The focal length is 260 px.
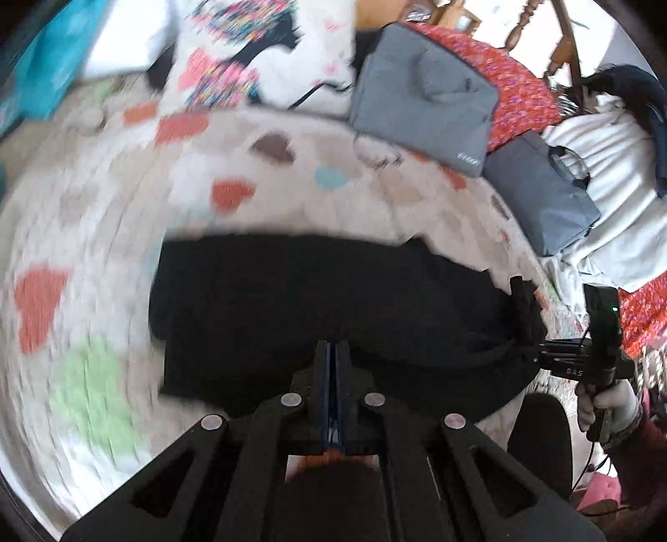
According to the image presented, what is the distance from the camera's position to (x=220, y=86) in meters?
0.311

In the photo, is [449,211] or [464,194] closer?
[449,211]

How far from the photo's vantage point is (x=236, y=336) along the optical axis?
0.588ft

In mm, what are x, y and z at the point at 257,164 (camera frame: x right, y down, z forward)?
(-105, -162, 325)

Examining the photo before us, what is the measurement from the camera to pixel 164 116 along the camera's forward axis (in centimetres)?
29.7

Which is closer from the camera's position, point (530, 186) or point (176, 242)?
point (176, 242)

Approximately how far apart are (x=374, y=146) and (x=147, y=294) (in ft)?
1.507

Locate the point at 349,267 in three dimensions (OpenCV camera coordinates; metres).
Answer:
(0.017, -0.012, 0.250)

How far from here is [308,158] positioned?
1.208 feet

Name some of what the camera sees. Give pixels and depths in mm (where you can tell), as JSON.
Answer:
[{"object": "heart-patterned quilt", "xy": [104, 258]}, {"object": "black pants", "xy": [324, 300], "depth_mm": 220}]

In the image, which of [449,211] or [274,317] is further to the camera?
[449,211]

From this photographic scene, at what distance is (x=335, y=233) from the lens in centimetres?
30.8

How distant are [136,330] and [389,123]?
54.6cm

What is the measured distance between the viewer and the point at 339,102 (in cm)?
41.4

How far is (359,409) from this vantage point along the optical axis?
7.3cm

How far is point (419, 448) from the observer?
0.172 ft

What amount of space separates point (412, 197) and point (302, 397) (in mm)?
393

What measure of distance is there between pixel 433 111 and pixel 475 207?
239mm
